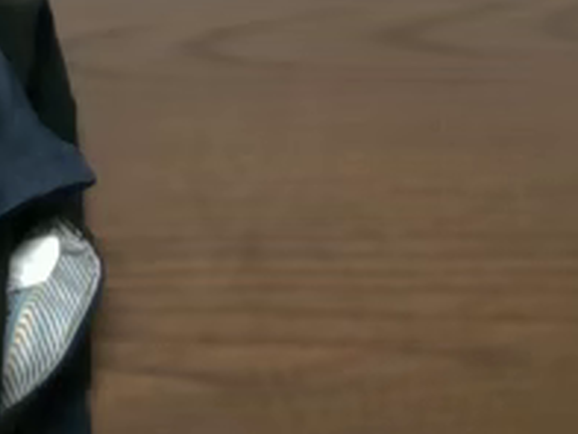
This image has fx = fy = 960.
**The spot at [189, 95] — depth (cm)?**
~48.7 cm

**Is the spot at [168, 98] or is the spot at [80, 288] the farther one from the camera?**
the spot at [168, 98]

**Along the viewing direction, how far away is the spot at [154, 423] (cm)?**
~31.7 cm

